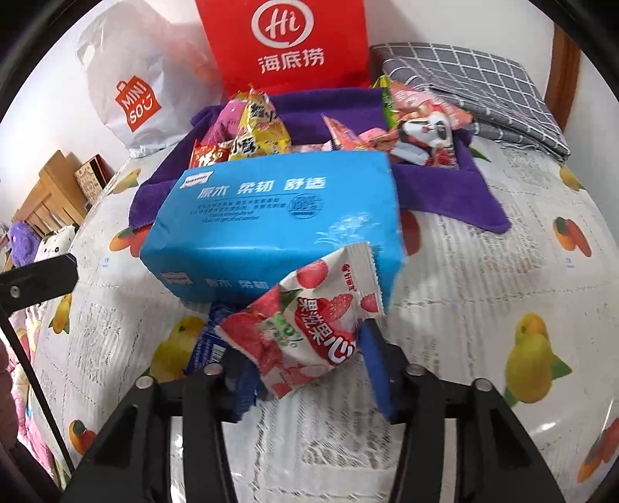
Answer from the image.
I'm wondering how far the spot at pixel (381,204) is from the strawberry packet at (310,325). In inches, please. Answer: Roughly 2.6 inches
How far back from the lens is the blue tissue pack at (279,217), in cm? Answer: Roughly 11.2 centimetres
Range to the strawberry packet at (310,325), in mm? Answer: Roughly 97 millimetres
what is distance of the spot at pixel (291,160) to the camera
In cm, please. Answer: Roughly 13.8 centimetres
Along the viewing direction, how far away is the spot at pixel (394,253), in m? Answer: Roughly 0.098 metres
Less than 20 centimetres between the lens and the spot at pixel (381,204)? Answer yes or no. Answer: Yes
